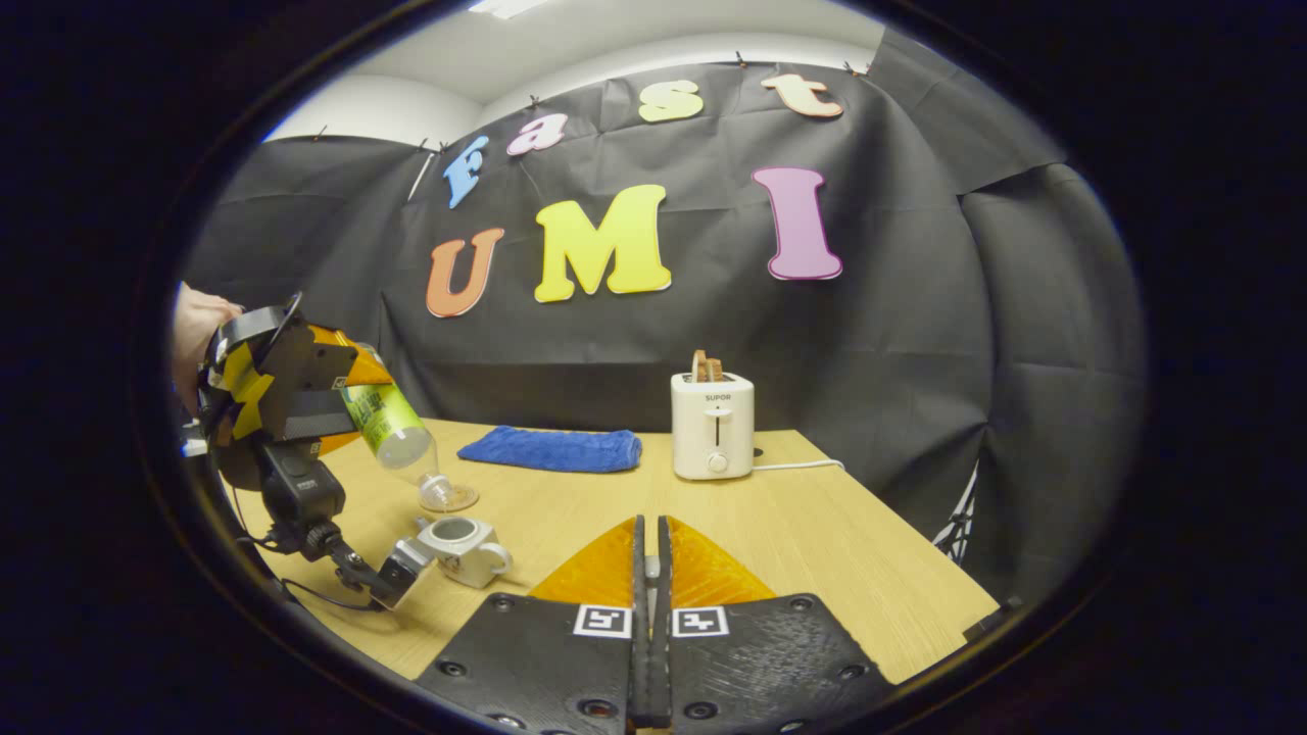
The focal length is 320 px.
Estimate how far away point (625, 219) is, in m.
0.701
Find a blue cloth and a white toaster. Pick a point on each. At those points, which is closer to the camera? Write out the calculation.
Blue cloth: at (542, 450), depth ≈ 57.6 cm
White toaster: at (710, 404), depth ≈ 45.6 cm
Compare the depths: 45.6 < 57.6
Closer: white toaster
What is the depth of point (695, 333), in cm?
67.7
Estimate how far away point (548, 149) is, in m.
0.753
